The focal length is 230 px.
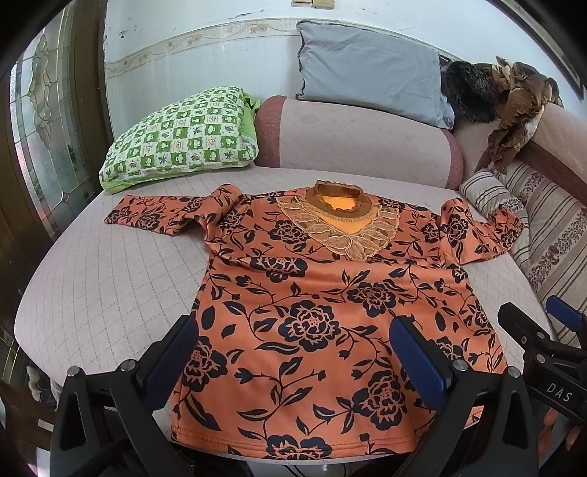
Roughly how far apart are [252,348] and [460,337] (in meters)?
0.30

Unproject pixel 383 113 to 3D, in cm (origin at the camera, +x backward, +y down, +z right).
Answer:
(-68.2, -52.1, 35.0)

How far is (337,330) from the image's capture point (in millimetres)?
272

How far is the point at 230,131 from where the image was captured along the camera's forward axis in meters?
0.57

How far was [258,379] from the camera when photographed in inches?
8.81

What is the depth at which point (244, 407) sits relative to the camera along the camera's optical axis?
0.651 ft

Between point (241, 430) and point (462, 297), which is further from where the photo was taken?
point (462, 297)

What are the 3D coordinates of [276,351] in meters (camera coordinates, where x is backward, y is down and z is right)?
(-0.249, 0.120, -0.017)

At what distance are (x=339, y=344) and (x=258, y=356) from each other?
99 millimetres

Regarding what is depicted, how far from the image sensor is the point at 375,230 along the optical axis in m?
0.45

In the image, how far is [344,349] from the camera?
25.1 cm

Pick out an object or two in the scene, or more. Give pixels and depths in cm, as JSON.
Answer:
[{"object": "quilted pink bed", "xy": [103, 279], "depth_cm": 31.3}, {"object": "green checked pillow", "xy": [180, 139], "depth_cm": 54.0}, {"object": "pink bolster", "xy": [352, 139], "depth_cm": 66.9}, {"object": "grey pillow", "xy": [371, 70], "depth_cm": 60.8}]

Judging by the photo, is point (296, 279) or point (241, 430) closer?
point (241, 430)

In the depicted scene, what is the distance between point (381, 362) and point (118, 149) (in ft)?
2.78

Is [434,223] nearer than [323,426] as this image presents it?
No

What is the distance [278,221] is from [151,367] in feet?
1.33

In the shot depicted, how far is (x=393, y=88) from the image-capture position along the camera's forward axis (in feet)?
2.07

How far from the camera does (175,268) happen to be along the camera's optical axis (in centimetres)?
34.9
